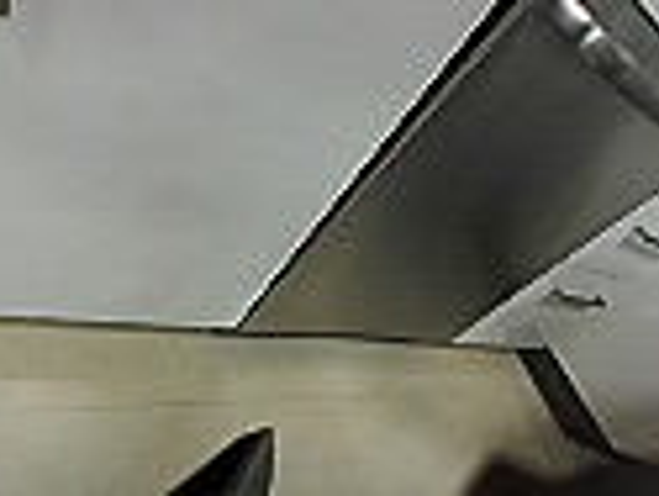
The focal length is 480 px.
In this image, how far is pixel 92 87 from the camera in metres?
0.479

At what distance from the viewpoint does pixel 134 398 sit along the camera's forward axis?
0.814 m

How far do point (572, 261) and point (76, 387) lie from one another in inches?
40.67

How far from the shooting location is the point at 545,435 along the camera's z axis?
4.611ft

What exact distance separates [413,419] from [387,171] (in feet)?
2.363

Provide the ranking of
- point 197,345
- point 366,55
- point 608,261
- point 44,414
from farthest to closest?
point 608,261
point 197,345
point 44,414
point 366,55

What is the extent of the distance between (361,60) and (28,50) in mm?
316

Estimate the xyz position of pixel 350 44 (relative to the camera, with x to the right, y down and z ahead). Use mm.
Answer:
(22, -214, 503)

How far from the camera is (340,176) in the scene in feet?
2.118

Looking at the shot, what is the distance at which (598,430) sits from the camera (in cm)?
143.4

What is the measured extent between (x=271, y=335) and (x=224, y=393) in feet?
0.627

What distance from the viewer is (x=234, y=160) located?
582 millimetres

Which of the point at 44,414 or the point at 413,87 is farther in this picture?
the point at 44,414

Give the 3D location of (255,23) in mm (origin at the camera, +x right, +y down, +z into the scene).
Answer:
(-72, -219, 471)

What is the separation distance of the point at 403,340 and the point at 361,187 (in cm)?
74.3

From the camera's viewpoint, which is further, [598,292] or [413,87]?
[598,292]

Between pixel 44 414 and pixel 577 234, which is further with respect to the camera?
pixel 577 234

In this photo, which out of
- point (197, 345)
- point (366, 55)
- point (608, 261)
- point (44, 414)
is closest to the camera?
point (366, 55)

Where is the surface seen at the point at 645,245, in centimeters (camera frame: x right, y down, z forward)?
(76.7, -0.6, 114.0)

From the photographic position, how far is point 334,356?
112.8 centimetres

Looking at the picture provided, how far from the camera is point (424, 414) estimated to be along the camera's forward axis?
1.171 metres

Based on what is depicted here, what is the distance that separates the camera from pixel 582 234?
97.6 cm

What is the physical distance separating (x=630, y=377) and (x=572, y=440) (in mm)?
269
